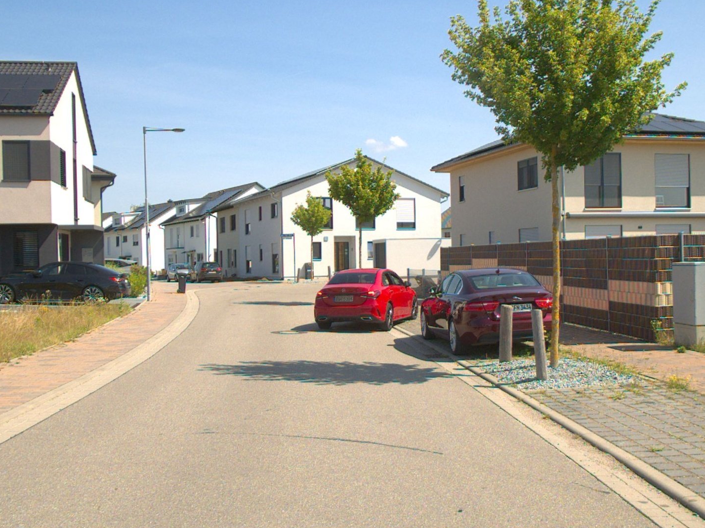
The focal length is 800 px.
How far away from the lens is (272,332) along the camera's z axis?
59.4 ft

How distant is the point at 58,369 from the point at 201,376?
231 cm

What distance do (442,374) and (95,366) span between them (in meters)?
5.20

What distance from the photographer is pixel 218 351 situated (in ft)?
47.0

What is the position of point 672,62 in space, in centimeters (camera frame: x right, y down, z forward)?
(436, -263, 1094)

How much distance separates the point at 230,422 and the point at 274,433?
0.68m

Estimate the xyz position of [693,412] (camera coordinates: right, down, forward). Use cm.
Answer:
(339, 141, 796)

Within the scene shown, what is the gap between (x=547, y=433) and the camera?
738cm

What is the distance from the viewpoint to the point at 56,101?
95.7ft

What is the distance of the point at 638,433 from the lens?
715cm

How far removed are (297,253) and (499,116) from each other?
4647cm

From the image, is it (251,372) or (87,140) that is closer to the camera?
(251,372)

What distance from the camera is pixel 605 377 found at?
34.1ft

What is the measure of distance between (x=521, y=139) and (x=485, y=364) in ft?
11.5

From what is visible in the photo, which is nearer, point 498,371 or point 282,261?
point 498,371

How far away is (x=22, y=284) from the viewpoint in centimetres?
2610

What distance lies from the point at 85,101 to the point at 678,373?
30.5 m

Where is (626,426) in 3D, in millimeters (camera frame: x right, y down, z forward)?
(2561, 1449, 7478)

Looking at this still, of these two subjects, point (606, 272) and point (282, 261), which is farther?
point (282, 261)

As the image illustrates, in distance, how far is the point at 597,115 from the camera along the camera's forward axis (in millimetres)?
10581

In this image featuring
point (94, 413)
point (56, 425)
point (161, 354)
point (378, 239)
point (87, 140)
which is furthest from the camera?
point (378, 239)

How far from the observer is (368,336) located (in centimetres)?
1744

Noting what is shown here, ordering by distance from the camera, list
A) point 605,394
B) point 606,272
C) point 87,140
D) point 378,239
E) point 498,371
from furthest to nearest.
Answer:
point 378,239
point 87,140
point 606,272
point 498,371
point 605,394
